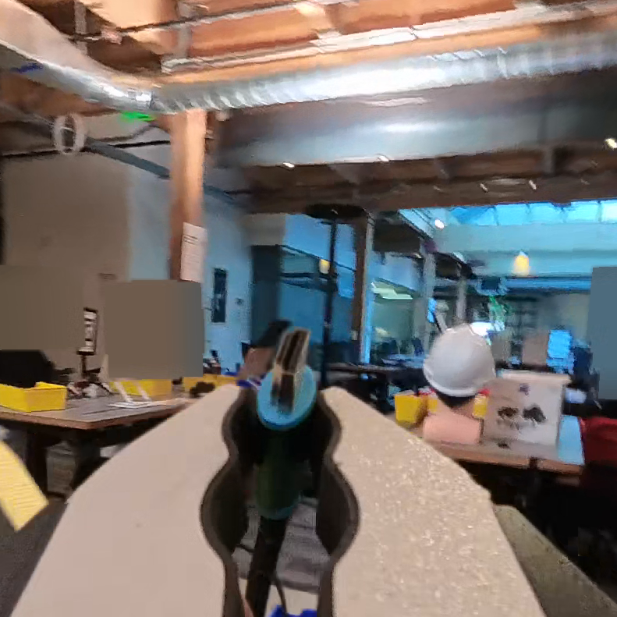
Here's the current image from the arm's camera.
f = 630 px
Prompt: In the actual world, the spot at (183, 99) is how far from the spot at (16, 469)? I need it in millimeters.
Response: ~4470 millimeters

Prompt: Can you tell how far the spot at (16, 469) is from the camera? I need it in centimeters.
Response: ~62.9 centimeters

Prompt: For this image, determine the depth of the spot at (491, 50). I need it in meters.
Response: ~4.044 meters

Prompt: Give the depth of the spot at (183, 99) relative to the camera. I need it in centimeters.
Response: ~479.3 centimeters

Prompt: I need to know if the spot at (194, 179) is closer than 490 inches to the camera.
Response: yes

